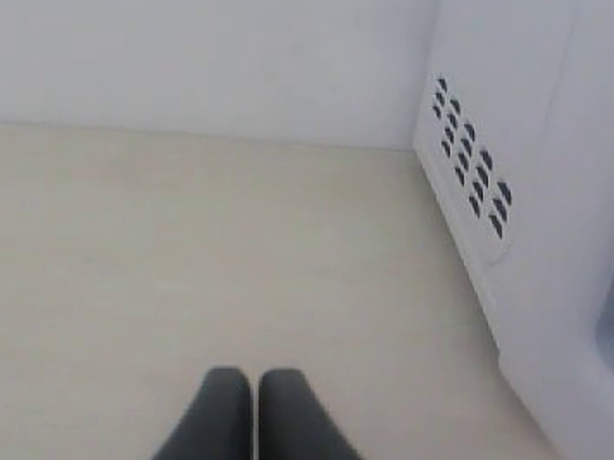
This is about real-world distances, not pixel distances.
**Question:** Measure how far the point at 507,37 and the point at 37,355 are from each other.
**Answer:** Approximately 30.9 cm.

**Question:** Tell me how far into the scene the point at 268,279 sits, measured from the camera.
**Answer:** Depth: 51.8 cm.

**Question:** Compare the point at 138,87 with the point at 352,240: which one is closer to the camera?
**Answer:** It looks like the point at 352,240 is nearer.

